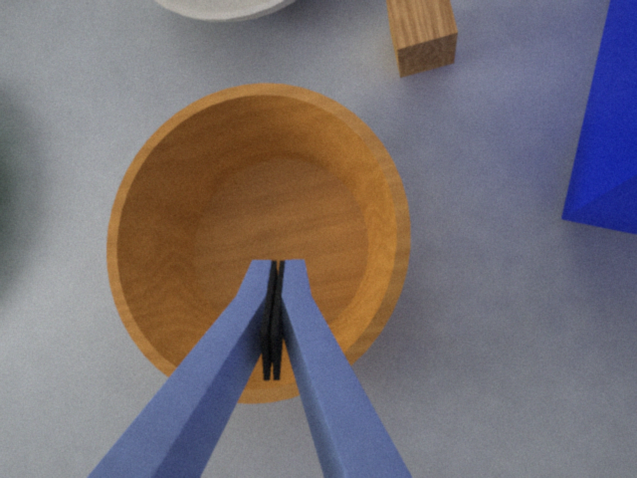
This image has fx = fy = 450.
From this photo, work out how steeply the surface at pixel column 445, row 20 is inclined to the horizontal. 0°
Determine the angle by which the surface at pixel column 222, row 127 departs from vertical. 20°
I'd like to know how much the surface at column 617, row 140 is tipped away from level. 90°
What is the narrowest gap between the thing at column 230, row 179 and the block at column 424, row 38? 0.035 m
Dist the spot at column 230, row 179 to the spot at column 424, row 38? 0.099 m
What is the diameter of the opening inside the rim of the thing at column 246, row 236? 0.106 m
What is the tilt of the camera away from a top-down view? 15°
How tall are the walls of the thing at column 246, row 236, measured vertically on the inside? 0.035 m
